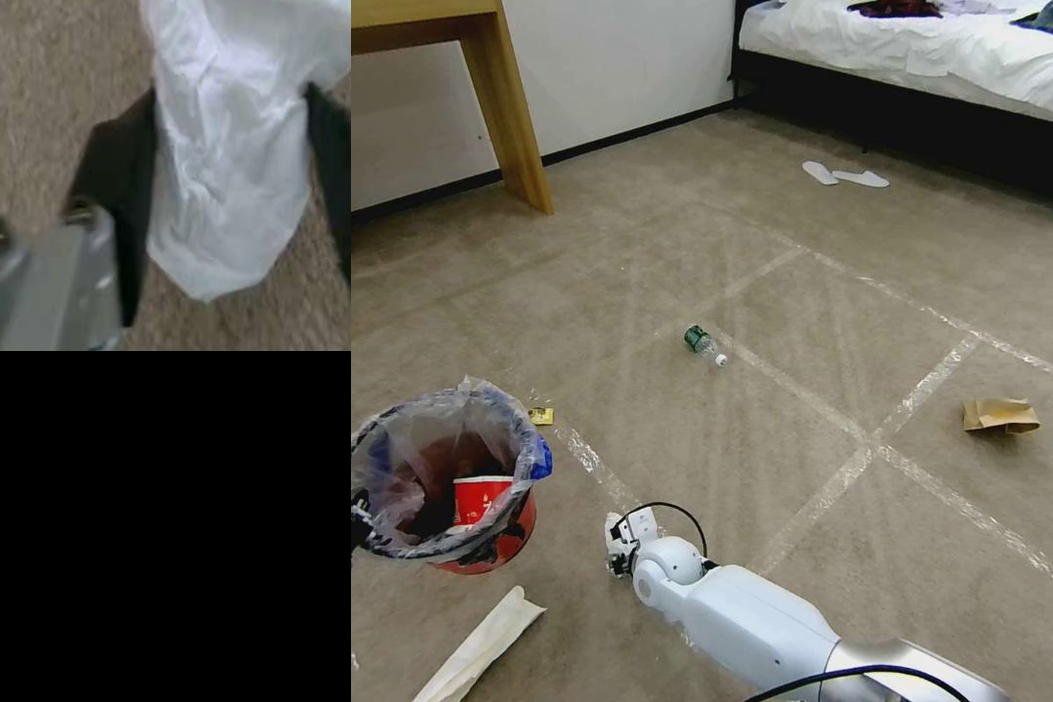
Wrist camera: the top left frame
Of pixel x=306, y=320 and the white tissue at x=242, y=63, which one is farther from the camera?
Pixel x=306, y=320.
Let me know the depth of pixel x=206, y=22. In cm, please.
11.1 cm.
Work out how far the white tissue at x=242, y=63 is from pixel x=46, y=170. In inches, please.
2.8 in.
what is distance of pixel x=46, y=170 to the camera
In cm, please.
14.3 cm.
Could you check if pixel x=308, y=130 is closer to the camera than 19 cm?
Yes.
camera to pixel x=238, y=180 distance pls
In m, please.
0.112 m.
